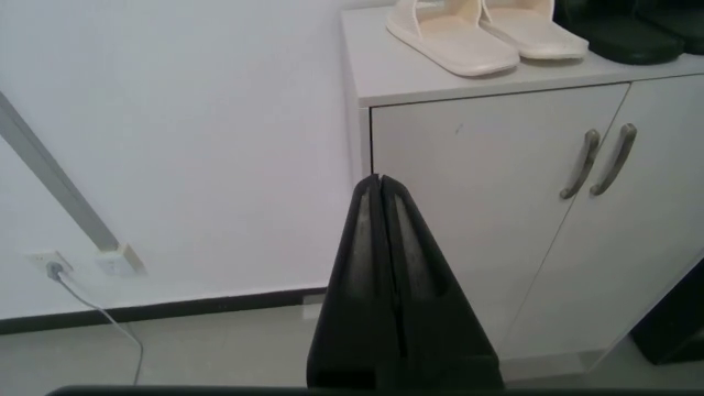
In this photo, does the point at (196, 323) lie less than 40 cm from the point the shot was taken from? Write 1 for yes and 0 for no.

0

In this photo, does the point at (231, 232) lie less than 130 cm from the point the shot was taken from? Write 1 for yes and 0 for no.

1

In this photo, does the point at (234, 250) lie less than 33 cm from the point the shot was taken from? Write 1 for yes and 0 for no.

0

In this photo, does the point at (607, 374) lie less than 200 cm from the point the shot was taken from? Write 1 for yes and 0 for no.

1

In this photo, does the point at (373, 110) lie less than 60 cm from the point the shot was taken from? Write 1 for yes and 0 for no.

1

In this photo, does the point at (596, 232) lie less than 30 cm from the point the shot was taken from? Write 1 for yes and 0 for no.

0

